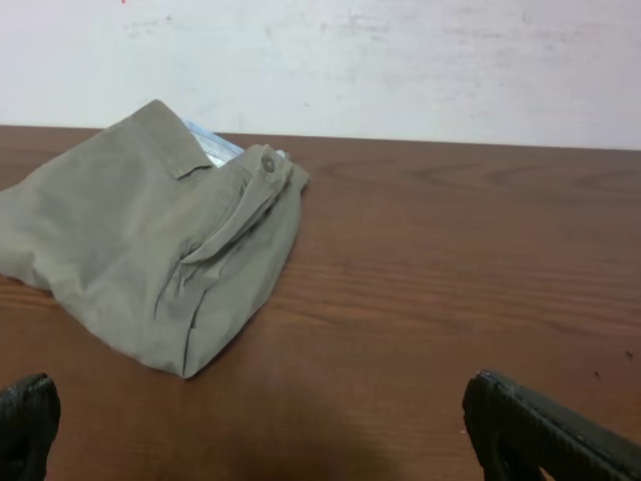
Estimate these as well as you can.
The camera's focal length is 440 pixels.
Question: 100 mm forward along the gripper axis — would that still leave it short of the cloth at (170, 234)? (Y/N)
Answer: Y.

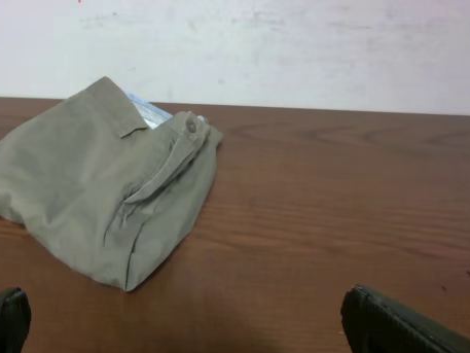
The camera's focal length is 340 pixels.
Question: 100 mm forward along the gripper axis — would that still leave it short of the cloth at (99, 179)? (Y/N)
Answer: Y.

